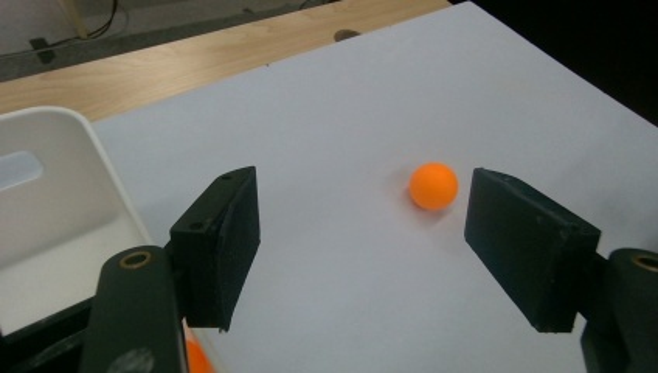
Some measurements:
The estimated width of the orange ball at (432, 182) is 1.5 inches.
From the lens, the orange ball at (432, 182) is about 10.7 inches away.
